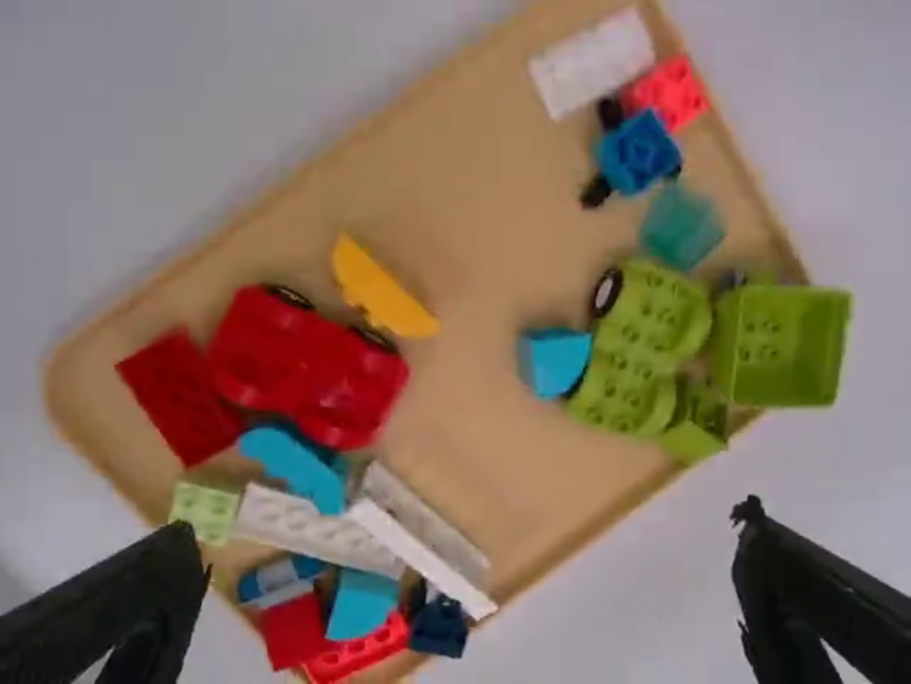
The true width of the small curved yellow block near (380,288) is 2.4 cm.
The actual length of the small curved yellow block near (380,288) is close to 6.0 cm.
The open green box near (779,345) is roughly 7.1 cm across.
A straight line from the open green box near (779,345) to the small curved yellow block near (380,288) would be 21.9 cm long.
